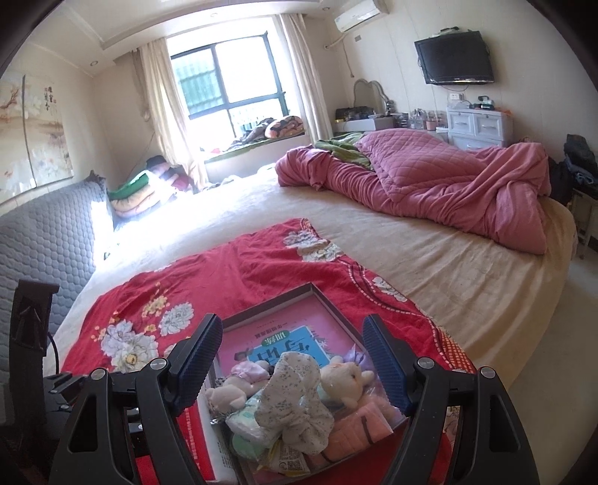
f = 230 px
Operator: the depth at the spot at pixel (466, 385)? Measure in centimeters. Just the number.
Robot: 6.0
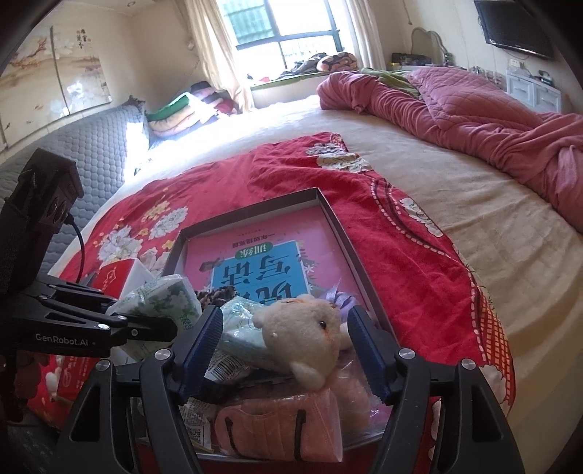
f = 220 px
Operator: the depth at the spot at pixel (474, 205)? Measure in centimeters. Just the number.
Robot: 24.6
